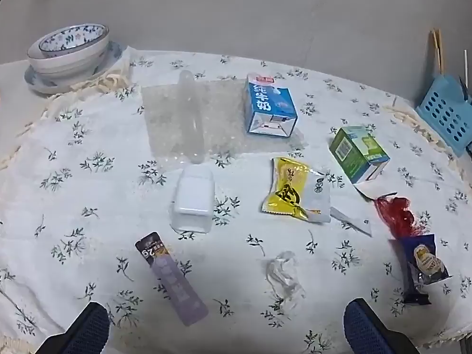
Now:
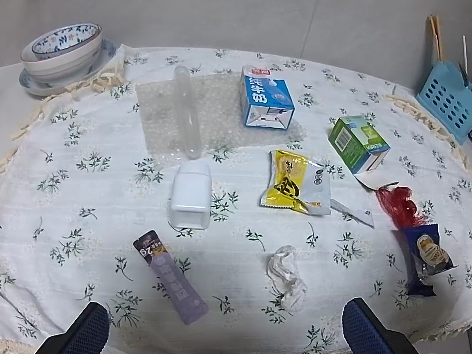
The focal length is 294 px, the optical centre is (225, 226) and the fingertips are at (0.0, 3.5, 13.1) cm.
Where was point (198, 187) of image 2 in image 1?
[201, 191]
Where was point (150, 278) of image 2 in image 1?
[151, 279]
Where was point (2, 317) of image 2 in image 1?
[1, 313]
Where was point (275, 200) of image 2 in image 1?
[276, 206]
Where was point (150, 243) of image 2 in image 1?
[152, 244]
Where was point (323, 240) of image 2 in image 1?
[322, 247]
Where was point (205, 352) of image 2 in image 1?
out of view
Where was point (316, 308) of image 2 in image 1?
[315, 313]
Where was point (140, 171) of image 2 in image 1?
[143, 173]
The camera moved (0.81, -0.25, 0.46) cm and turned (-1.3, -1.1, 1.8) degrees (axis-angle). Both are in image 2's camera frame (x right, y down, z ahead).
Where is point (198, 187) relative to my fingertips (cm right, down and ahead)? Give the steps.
Match in image 1: (201, 191)
Lens distortion: small
With the camera's turn undone = (201, 191) rotated by (1.3, 1.1, -1.8) degrees = (205, 185)
Shift in x = 205 - 198 = 7 px, too small to triangulate
Depth: about 30.0 cm
Right of the camera = (x - centre x) * depth / focal length = (198 - 225) * 30.0 / 294 = -2.8 cm
Down from the camera = (y - centre y) * depth / focal length = (187 - 226) * 30.0 / 294 = -4.0 cm
Offset = (right, down, depth) - fingertips = (-2.8, -4.0, 30.0) - (0.0, 3.5, 13.1) = (-2.8, -7.5, 16.9) cm
Is that point where the fingertips would close? no
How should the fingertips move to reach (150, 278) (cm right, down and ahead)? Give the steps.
Match in image 1: (151, 279)
Lens distortion: small
With the camera's turn undone = (151, 279) rotated by (1.3, 1.1, -1.8) degrees = (159, 274)
Shift in x = 159 - 150 = 9 px, too small to triangulate
Depth: about 28.7 cm
Right of the camera: about -7.5 cm
Down from the camera: about 5.2 cm
Offset = (right, down, depth) - fingertips = (-7.5, 5.2, 28.7) - (0.0, 3.5, 13.1) = (-7.5, 1.7, 15.6) cm
Is that point where the fingertips would close? no
